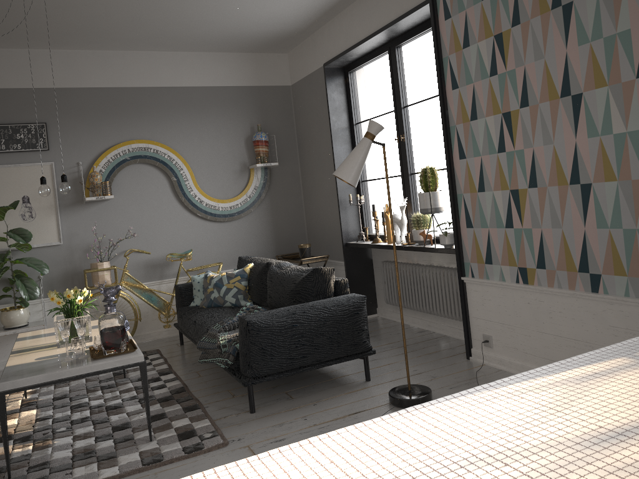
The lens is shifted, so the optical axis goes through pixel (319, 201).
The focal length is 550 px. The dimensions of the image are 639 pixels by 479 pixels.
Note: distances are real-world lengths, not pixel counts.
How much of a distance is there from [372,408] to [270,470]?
241cm

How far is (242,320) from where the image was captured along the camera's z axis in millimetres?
3394

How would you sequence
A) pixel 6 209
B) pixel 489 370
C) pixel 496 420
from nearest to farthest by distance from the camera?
pixel 496 420 → pixel 489 370 → pixel 6 209

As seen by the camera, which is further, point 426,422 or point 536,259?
point 536,259

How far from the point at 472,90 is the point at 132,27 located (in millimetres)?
3136

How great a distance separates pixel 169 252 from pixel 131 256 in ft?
1.23

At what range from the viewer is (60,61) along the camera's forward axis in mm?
5443

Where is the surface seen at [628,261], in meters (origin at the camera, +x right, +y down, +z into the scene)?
(1.57, 0.31, 2.81)

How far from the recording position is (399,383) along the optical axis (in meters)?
3.62

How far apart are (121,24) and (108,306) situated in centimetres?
288

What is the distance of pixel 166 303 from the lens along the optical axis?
5513 millimetres

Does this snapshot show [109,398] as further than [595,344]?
Yes

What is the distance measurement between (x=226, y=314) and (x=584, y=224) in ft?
9.03

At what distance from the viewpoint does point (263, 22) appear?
5.26 meters

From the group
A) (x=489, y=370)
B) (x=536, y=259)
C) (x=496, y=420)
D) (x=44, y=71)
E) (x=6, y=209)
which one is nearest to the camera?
(x=496, y=420)

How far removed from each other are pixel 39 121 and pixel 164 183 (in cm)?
131

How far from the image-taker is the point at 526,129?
3.33 metres

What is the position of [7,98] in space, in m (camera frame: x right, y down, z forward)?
(-2.96, -0.98, 5.23)

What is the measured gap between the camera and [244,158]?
20.3 ft

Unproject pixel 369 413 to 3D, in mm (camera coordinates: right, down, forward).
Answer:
(290, 1225, 3188)

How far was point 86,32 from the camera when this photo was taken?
504cm

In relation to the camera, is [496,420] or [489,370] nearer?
[496,420]

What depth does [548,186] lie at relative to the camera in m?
3.22
